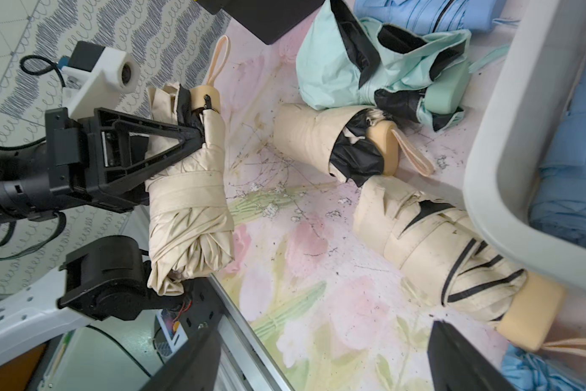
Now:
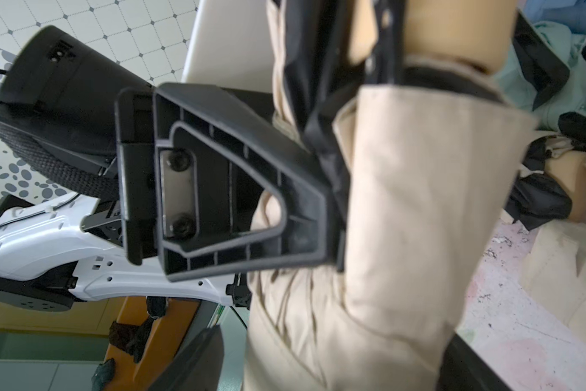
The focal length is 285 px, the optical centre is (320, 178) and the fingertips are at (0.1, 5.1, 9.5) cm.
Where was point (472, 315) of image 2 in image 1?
[324, 269]
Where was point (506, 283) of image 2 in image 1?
[348, 235]
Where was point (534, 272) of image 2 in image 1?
[361, 219]
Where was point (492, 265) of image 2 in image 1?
[338, 223]
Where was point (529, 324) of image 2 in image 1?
[363, 264]
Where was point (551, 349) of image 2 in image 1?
[377, 280]
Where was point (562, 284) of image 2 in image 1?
[377, 224]
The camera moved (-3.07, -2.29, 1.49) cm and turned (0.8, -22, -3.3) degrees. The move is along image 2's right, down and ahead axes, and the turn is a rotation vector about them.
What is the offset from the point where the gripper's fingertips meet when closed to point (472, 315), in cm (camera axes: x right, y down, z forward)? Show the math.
In image 1: (324, 269)
Lens distortion: small
Without the rotation = (324, 269) rotated by (-0.8, 22, 3.3) degrees = (434, 284)
Parallax in x = 434 - 472 = -38 px
Pixels from centre = 434 - 320 = 114 px
Depth = (focal length × move right - pixels from centre × move ahead) / parallax = (285 × (-3.07) - 114 × 1.49) / (-38) = (-874.95 - 169.86) / (-38) = -1044.81 / (-38) = 27.5 cm
Right of the camera ≈ 14.7 cm
Down from the camera ≈ 12.4 cm
From the fingertips = (right, down, depth) - fingertips = (14.7, 12.4, 27.5) - (0.1, 5.1, 9.5) = (14.6, 7.3, 18.0) cm
Is that point where the fingertips would close? no
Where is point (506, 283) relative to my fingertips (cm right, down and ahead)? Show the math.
In image 1: (348, 235)
Lens distortion: small
Without the rotation = (348, 235) rotated by (-0.8, 22, 3.3) degrees = (465, 251)
Parallax in x = 465 - 506 = -41 px
Pixels from centre = 465 - 320 = 145 px
Depth = (focal length × move right - pixels from centre × move ahead) / parallax = (285 × (-3.07) - 145 × 1.49) / (-41) = (-874.95 - 216.05) / (-41) = -1091 / (-41) = 26.6 cm
Right of the camera ≈ 17.4 cm
Down from the camera ≈ 9.2 cm
From the fingertips = (right, down, depth) - fingertips = (17.4, 9.2, 26.6) - (0.1, 5.1, 9.5) = (17.3, 4.1, 17.1) cm
Is that point where the fingertips would close? no
